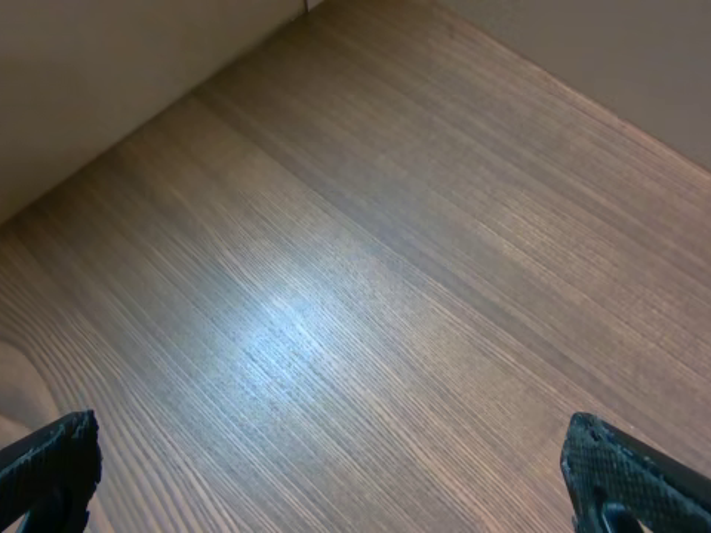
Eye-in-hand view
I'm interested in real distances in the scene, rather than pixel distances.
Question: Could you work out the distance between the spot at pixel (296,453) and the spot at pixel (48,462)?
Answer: 308 mm

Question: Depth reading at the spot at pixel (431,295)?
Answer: 417 mm

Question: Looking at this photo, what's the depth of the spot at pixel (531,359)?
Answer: 393 mm

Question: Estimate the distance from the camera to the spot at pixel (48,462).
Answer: 76 mm

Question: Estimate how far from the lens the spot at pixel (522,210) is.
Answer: 453 mm

